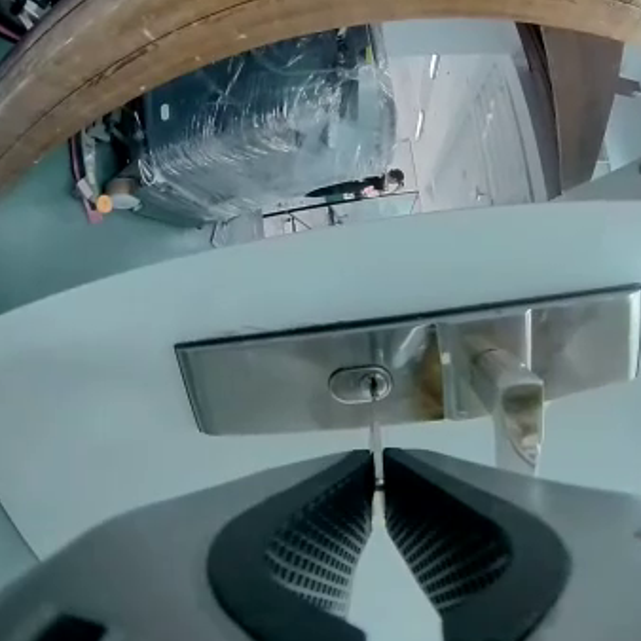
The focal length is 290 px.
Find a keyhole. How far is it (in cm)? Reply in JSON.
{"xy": [361, 385], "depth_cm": 16.1}
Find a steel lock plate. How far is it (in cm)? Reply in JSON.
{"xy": [264, 387], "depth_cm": 16.9}
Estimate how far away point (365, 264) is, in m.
0.16
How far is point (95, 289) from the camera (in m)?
0.17
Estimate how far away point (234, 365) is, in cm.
16.6
